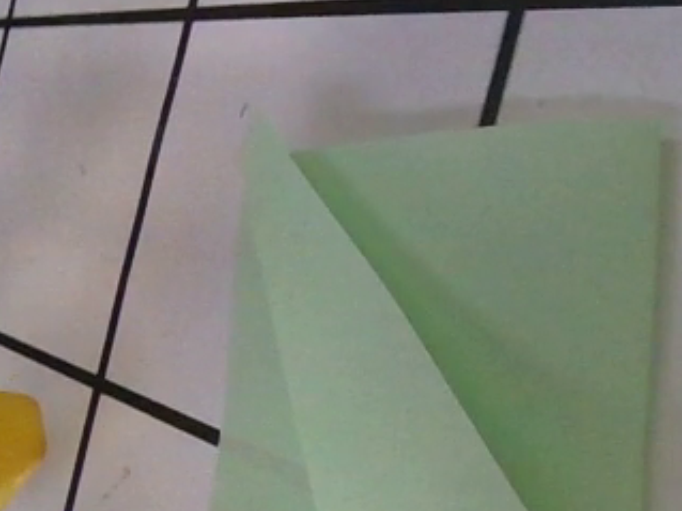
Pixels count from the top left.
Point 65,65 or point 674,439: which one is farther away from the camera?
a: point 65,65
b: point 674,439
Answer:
a: point 65,65
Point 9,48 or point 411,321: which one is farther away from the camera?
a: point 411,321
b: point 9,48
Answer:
b: point 9,48
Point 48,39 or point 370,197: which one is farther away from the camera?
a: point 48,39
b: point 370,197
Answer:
a: point 48,39
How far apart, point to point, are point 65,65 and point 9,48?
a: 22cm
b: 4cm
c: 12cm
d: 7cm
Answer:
b: 4cm
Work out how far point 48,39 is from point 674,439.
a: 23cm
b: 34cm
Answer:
a: 23cm
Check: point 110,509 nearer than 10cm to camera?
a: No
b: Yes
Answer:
a: No
